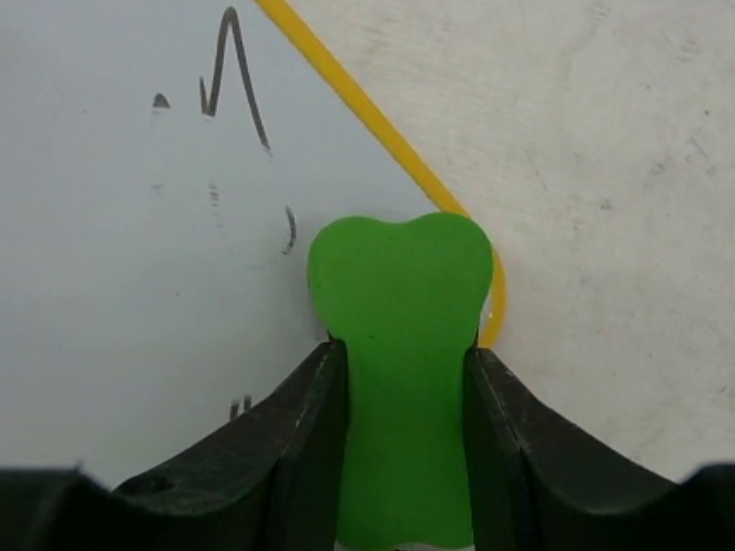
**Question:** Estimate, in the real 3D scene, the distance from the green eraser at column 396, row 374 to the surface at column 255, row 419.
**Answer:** 48 mm

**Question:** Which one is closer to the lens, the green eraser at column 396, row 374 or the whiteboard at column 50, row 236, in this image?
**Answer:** the green eraser

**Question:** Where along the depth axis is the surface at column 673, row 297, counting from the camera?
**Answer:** 222 mm

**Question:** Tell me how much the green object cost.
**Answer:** Can't tell from the photo.

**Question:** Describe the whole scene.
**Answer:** A green object with a lobed end is between the black fingers of a gripper. Beneath it is a white board with a yellow edge and some dark marker strokes, lying on a pale, scuffed surface.

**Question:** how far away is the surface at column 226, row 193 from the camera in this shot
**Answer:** 226 mm

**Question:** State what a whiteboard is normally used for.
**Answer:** It is normally used for writing or drawing with markers that can be wiped off.

